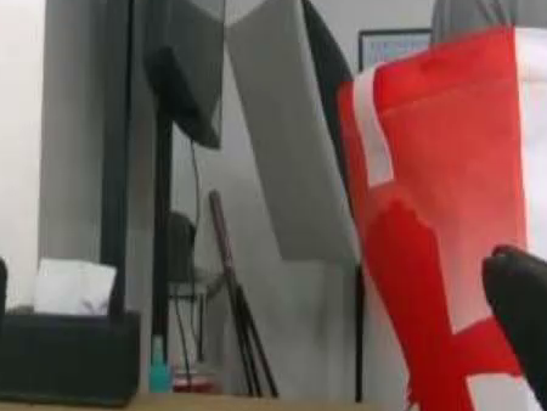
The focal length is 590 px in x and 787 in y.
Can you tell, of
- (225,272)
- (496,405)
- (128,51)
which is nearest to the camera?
(496,405)

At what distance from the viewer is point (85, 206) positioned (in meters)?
1.144

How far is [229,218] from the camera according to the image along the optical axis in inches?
142.13

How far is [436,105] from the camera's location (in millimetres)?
404

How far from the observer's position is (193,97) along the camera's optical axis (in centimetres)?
113.0

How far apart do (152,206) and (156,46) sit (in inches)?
32.89

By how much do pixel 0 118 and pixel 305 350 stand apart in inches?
111.56

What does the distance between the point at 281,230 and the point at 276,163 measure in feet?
0.836

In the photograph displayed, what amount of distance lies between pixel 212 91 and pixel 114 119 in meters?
0.329

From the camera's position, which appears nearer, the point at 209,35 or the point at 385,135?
the point at 385,135

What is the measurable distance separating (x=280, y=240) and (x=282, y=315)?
1.327 metres

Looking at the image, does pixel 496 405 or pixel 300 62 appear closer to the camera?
pixel 496 405

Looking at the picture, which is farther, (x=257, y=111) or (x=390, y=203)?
(x=257, y=111)

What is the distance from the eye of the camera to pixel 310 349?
3.592 meters

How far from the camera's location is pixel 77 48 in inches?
42.86

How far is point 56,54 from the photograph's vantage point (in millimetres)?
1001

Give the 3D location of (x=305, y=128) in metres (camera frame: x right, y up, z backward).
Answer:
(0.098, 0.182, -1.916)

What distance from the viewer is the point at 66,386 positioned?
823 millimetres

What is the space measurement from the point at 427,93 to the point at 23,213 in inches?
29.17

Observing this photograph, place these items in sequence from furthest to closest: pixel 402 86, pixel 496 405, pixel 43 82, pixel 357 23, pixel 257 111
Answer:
pixel 357 23, pixel 257 111, pixel 43 82, pixel 402 86, pixel 496 405

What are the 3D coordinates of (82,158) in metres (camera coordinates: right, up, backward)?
(-0.373, 0.068, -1.120)

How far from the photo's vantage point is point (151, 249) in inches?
65.87

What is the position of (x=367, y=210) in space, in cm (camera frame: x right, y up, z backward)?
(7.0, -0.4, -46.2)
